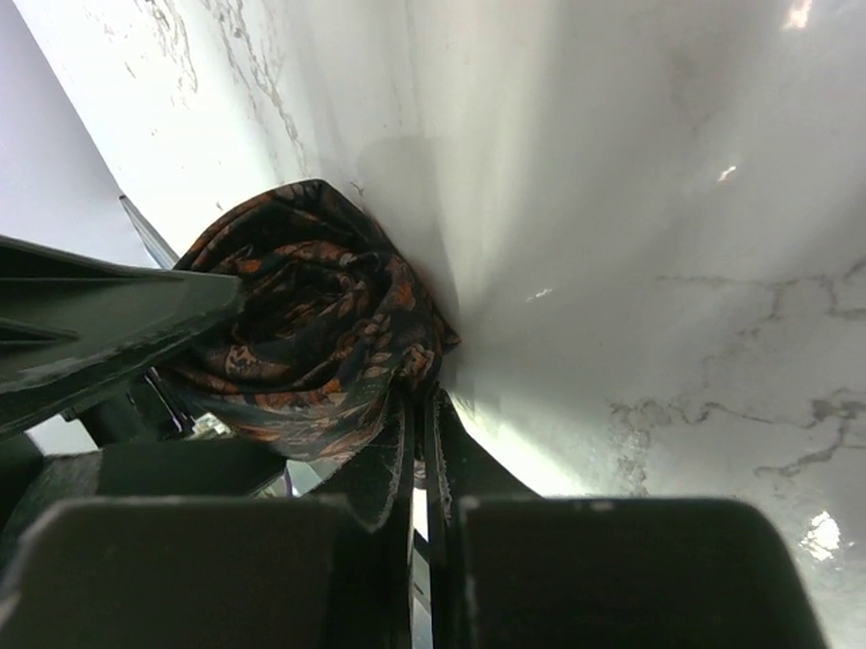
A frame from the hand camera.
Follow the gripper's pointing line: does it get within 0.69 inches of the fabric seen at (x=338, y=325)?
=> no
